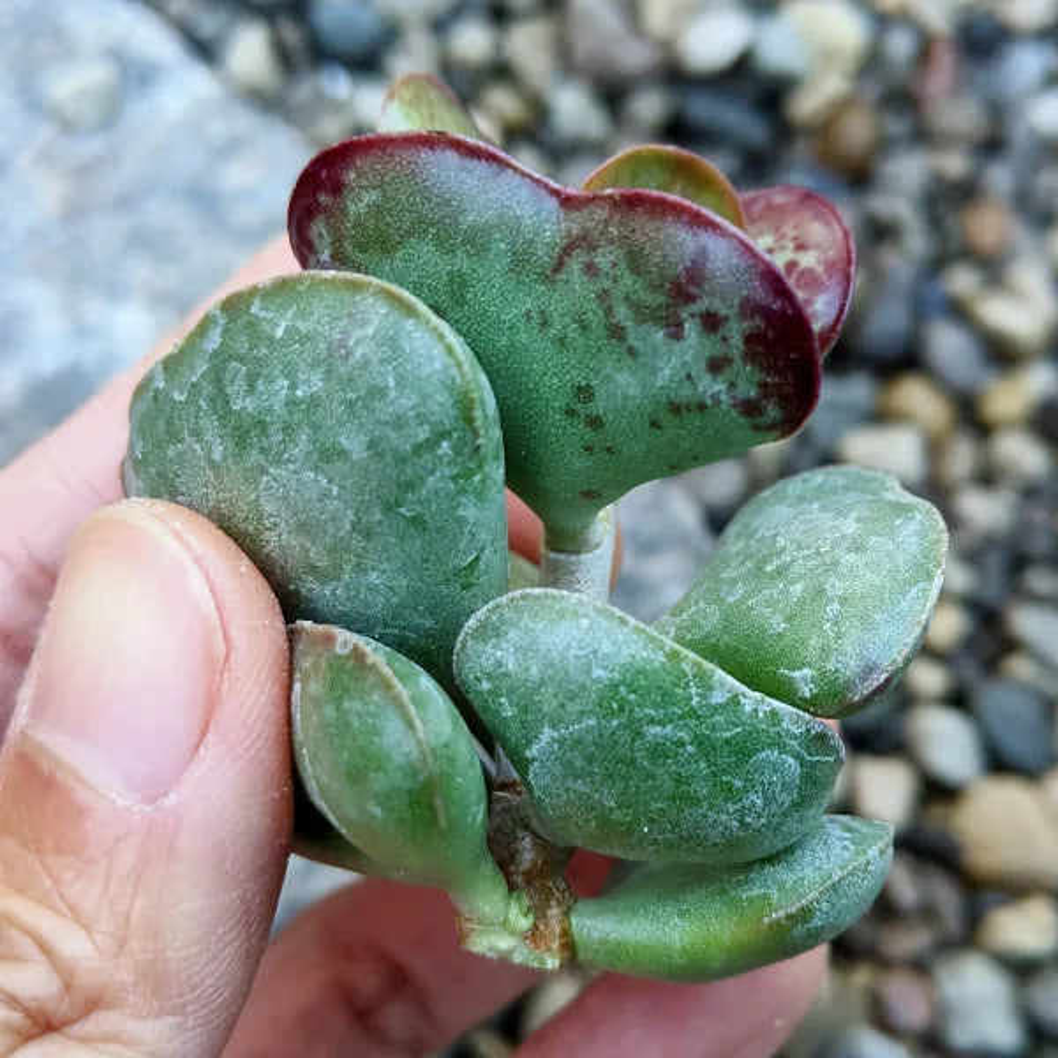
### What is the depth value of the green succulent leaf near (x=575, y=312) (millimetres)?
About 154 mm.

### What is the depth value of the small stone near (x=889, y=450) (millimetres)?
About 307 mm.

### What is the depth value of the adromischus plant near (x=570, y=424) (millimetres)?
About 160 mm.

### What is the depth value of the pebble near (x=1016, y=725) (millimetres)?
About 285 mm.

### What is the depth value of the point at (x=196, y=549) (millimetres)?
About 160 mm.

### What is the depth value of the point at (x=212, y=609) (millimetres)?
About 163 mm.

